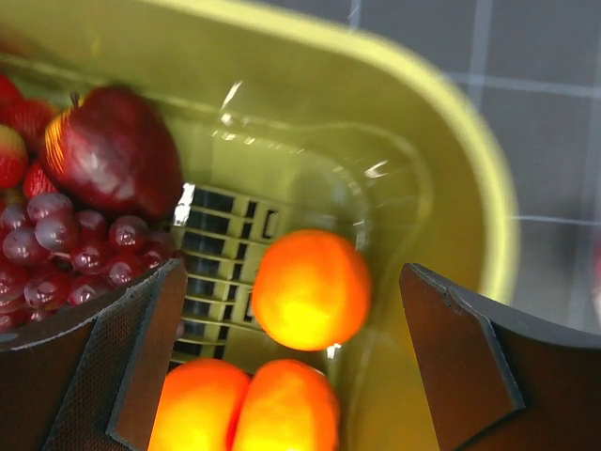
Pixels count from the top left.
Question: Is the gripper going to be short of the basket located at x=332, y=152 even after moving 11 in in the direction it points? Answer yes or no.
Answer: No

Question: distance camera the orange fruit located at x=312, y=291
I need it in inches.
Answer: Around 7.9 in.

Question: Should the end effector go left or right so it's aligned with the basket?
Answer: Right, that's it.

